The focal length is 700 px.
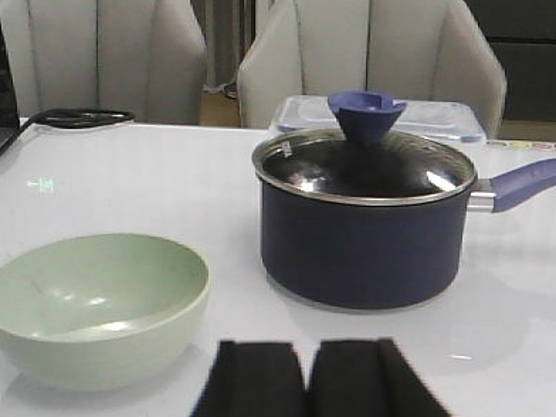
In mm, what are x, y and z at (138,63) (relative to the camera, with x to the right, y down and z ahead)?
(-309, -322, 1557)

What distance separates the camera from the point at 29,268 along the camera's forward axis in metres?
0.464

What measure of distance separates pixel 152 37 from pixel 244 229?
39.18 inches

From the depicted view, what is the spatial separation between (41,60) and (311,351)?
1.278 metres

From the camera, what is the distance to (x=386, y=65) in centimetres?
134.6

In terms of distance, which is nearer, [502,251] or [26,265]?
[26,265]

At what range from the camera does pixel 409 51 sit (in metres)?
1.327

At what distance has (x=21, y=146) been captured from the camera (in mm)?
837

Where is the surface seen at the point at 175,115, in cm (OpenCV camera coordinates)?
(-22.5, -20.4, 153.4)

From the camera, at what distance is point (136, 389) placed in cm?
42.6

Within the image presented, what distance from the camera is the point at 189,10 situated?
5.012ft

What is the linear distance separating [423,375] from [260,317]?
12.4 centimetres

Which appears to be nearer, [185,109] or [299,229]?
[299,229]

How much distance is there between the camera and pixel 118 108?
63.12 inches

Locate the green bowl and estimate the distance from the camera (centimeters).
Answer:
(94,307), 49.1 centimeters

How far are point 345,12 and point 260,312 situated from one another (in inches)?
38.07

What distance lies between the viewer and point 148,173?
30.25 inches

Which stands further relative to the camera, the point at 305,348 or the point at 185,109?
the point at 185,109

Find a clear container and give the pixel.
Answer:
(305,114)
